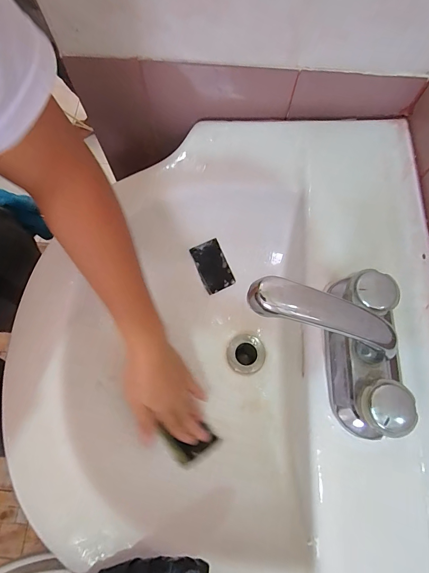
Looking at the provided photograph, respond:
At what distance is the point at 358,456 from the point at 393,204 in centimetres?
29.1

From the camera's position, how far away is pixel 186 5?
33.4 cm

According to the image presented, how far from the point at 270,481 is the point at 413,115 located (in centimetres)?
52.2

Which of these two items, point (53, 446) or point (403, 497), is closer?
point (403, 497)

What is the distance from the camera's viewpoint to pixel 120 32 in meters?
0.37

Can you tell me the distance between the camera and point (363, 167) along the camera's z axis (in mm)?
423

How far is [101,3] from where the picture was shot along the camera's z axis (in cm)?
34.1

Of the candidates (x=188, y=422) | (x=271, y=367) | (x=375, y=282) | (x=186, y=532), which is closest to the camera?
(x=375, y=282)

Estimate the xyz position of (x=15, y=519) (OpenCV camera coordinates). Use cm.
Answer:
(-59.3, 68.8, 102.6)

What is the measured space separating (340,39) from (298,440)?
0.50 m

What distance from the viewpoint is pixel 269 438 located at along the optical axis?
46.3 centimetres

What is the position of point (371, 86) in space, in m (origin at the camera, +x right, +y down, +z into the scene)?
(0.204, -0.260, 0.411)

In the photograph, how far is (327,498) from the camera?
33.9 centimetres

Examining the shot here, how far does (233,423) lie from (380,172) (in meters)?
0.39

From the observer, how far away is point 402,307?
0.36 metres

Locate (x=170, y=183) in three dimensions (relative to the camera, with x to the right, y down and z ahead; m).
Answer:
(-0.063, -0.147, 0.458)

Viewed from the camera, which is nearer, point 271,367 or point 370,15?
point 370,15

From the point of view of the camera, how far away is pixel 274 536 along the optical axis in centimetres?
35.7

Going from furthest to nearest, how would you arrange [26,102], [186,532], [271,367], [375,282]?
[271,367], [186,532], [375,282], [26,102]

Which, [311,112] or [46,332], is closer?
[46,332]

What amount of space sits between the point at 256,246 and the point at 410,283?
21.1cm

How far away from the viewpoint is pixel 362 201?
1.372ft

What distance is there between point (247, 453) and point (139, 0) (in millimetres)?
552
